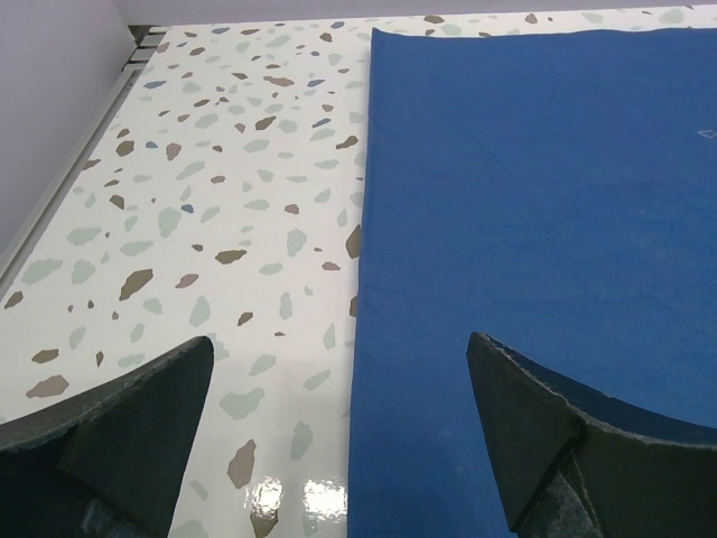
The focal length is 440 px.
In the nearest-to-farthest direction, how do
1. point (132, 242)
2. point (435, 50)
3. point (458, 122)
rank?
point (132, 242), point (458, 122), point (435, 50)

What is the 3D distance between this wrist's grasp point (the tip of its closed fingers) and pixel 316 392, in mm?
80

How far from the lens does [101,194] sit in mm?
313

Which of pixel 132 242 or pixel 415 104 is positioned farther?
pixel 415 104

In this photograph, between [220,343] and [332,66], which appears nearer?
[220,343]

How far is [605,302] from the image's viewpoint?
23.3 centimetres

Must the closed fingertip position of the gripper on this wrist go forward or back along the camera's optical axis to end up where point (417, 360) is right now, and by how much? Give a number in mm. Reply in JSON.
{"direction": "forward", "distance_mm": 72}

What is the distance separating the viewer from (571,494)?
0.263ft

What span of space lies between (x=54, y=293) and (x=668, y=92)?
0.455m

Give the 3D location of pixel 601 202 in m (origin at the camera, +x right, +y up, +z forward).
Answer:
(0.148, 0.044, 0.273)

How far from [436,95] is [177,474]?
320mm

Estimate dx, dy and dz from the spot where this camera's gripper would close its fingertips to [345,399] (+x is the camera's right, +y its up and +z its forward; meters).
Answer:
(-0.002, -0.038, 0.067)

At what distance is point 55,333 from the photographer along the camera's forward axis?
0.247 m

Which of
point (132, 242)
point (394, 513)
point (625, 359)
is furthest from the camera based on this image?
point (132, 242)

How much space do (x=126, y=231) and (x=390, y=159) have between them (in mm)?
186

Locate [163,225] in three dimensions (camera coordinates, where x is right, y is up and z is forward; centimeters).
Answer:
(-13.6, 3.1, 29.1)

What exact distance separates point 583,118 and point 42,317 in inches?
15.13

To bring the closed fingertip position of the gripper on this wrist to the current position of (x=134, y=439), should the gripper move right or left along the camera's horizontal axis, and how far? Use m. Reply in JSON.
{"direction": "left", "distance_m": 0.043}

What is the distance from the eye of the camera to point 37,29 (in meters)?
0.359

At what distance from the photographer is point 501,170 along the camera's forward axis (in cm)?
29.5

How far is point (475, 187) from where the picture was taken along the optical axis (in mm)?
287

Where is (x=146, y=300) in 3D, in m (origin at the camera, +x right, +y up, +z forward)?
(-0.130, -0.017, 0.256)

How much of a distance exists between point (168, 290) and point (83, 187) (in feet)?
0.425

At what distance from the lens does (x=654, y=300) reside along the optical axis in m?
0.231

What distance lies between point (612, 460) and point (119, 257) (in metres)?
0.290

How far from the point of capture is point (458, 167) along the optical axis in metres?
0.299
